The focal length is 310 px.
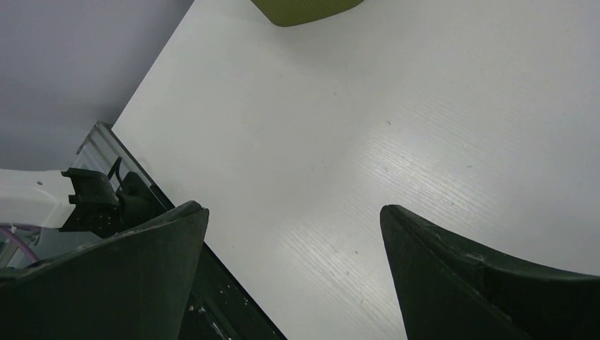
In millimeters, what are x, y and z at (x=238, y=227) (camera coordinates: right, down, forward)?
(-89, 88, 460)

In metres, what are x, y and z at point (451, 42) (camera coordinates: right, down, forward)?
(0.195, -0.159, 0.384)

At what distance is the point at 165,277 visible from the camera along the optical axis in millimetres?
102

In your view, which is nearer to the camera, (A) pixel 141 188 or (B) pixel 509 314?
(B) pixel 509 314

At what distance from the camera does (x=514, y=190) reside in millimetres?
320

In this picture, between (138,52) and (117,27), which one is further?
(138,52)

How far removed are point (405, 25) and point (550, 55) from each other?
171 millimetres

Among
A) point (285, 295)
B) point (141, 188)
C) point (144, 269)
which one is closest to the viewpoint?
point (144, 269)

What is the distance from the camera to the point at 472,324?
7.4 centimetres

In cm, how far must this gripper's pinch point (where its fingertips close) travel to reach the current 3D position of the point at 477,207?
27.1

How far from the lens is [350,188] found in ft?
1.308

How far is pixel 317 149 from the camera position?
43.2 centimetres

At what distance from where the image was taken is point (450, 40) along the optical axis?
385mm

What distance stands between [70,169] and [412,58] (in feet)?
1.650

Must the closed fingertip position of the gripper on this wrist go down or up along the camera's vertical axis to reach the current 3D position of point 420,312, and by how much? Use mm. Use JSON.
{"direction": "down", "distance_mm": 31}

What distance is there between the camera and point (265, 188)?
17.93 inches

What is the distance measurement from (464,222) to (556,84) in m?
0.177

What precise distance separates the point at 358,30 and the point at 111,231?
480 millimetres

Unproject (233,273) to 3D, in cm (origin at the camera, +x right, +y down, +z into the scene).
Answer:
(-9.4, 15.4, 44.6)

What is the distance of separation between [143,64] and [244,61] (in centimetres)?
29.1

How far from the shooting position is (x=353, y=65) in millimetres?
437

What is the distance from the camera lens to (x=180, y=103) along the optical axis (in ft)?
1.908

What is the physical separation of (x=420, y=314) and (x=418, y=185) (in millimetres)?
280

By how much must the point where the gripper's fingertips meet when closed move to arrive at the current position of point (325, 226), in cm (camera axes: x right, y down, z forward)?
(4.0, 5.7, 25.2)

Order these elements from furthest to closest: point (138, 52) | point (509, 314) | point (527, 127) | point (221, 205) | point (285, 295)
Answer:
1. point (138, 52)
2. point (221, 205)
3. point (285, 295)
4. point (527, 127)
5. point (509, 314)

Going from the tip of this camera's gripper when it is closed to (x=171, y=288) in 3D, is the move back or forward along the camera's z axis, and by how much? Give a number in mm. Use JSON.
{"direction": "back", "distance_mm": 42}
